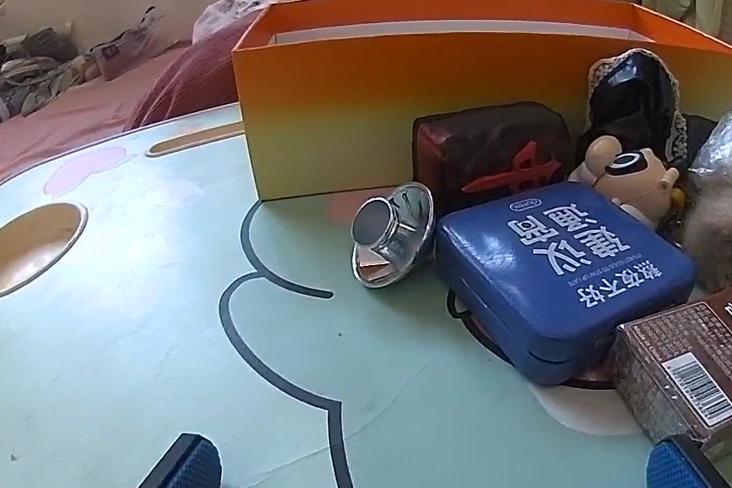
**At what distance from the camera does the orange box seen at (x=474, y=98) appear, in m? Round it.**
0.19 meters

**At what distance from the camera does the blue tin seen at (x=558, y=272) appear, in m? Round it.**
0.14 meters

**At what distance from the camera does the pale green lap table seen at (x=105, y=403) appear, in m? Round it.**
0.13 meters

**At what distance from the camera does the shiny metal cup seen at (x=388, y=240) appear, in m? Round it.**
0.16 meters

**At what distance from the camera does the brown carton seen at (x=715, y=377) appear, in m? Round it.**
0.11 meters

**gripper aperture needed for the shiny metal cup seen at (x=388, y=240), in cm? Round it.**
3 centimeters

